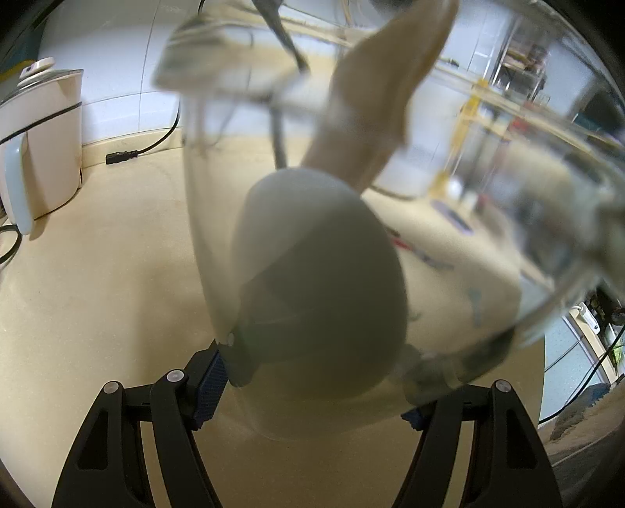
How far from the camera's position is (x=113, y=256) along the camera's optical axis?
0.546 ft

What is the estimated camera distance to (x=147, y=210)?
0.225 m

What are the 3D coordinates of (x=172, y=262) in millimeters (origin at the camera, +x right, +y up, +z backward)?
(-112, 0, -181)

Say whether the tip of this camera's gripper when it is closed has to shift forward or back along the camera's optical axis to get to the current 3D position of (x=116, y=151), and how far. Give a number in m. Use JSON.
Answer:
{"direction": "forward", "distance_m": 0.163}

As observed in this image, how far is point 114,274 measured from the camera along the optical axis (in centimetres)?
15.4

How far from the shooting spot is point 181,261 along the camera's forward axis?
0.604ft

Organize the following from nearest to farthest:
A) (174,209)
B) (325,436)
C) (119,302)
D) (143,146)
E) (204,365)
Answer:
(204,365), (325,436), (119,302), (174,209), (143,146)

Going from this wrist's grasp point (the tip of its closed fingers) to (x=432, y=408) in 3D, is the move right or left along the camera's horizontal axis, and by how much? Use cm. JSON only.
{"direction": "right", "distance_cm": 3.9}

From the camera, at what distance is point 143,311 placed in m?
0.140

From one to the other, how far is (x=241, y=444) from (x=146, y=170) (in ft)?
1.230

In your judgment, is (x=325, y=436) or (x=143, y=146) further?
(x=143, y=146)

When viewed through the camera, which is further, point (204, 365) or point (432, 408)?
point (204, 365)

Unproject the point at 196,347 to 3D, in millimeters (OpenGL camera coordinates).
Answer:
(-69, -54, -134)

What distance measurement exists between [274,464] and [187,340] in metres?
0.093

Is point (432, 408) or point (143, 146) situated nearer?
point (432, 408)

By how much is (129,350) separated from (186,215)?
159 millimetres

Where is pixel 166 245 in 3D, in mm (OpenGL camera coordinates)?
(-128, 16, -193)

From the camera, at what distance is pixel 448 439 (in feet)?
0.139

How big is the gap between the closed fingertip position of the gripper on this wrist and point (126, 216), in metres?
0.230

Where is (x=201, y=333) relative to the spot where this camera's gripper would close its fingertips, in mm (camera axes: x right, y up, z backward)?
(-69, -11, -13)

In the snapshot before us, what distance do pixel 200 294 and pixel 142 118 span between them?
384mm

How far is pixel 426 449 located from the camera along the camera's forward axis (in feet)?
0.134

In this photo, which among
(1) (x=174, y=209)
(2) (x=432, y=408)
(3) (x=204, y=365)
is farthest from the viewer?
(1) (x=174, y=209)

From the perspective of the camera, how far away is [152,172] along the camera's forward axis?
11.57 inches

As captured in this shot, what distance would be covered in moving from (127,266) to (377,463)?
0.233 metres

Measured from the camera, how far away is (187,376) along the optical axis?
7.4 centimetres

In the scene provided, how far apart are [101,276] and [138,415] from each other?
0.150 metres
